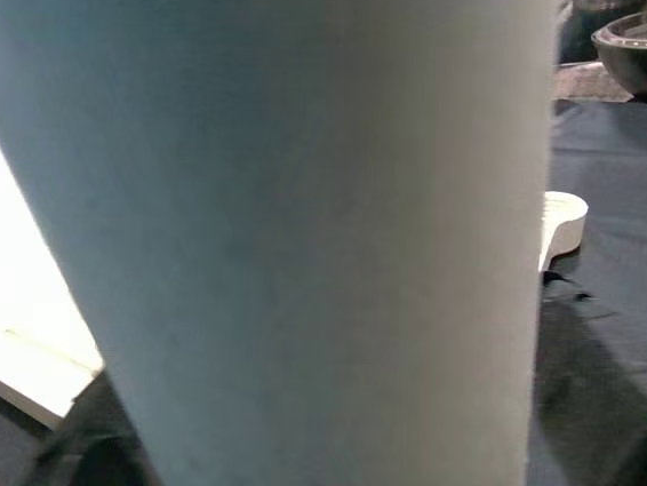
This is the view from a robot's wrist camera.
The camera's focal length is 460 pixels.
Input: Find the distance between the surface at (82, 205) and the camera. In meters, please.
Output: 0.053
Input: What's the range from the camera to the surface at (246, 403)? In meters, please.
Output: 0.058
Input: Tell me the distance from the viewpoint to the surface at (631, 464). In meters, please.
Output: 0.061
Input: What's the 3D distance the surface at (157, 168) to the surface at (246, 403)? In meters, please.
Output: 0.030
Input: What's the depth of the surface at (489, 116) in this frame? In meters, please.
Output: 0.050
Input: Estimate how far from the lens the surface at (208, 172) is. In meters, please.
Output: 0.048
